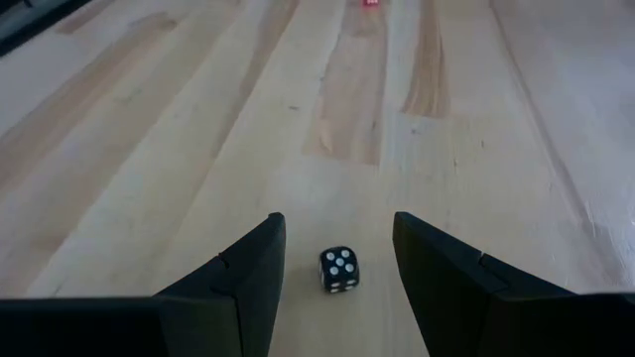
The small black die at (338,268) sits 124 mm from the camera.
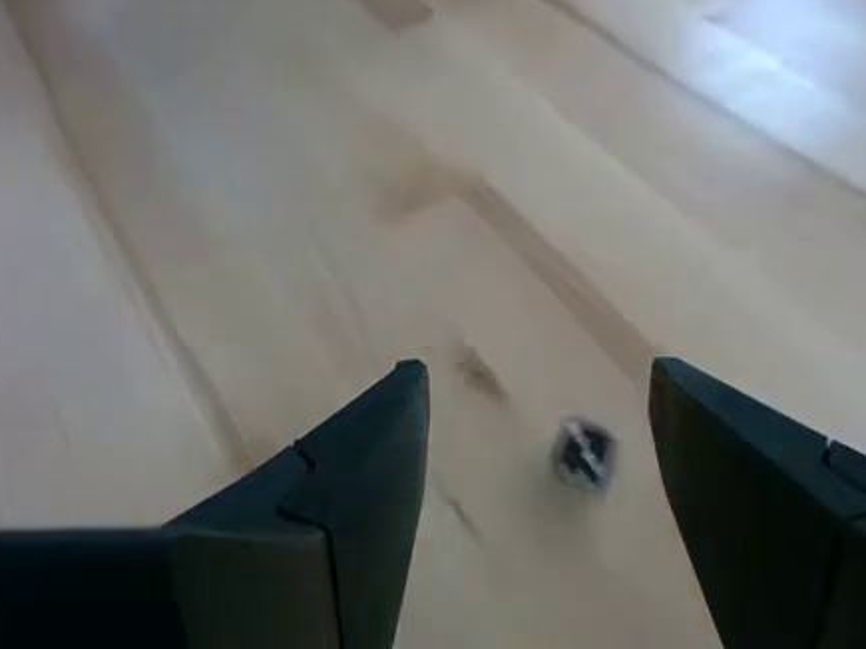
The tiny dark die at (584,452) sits 176 mm from the camera.
